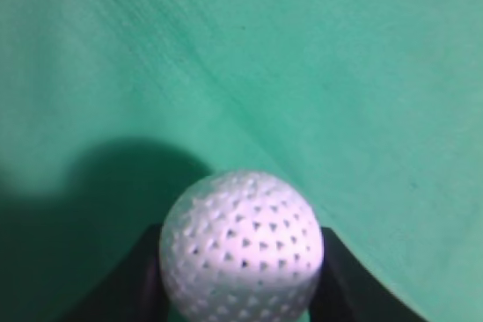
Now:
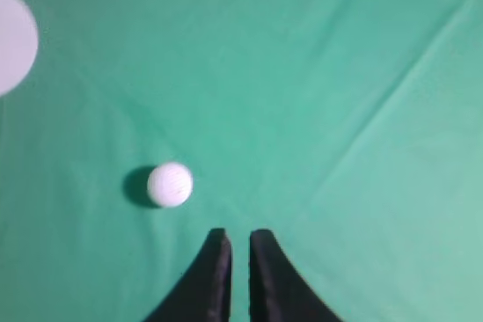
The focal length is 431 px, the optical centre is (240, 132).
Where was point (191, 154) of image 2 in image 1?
[261, 110]
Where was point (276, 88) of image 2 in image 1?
out of view
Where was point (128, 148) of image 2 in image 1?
[90, 79]
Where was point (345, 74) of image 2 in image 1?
out of view
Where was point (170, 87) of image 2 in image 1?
out of view
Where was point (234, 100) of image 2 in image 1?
out of view
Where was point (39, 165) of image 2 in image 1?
out of view
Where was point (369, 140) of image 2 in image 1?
out of view
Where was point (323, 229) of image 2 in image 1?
out of view
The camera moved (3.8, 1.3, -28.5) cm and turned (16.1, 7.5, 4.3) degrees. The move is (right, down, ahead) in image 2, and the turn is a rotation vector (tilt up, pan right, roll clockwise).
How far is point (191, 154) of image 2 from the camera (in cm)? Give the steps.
In image 1: (261, 110)
Lens distortion: small
Without the rotation = (261, 110) rotated by (-16.1, -7.5, -4.3) degrees = (207, 234)
Disparity in y = 234 - 154 = 80 px
Pixels from centre = 234 - 132 = 102 px
Depth = (focal length * move down - pixels from centre * move ahead) / disparity = (431 * 1.3 - 102 * (-28.5)) / 80 = (560.3 - (-2907)) / 80 = 3467.3 / 80 = 43.3 cm
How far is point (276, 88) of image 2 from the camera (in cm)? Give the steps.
In image 1: out of view, so can't triangulate
Depth by eye: about 45.5 cm
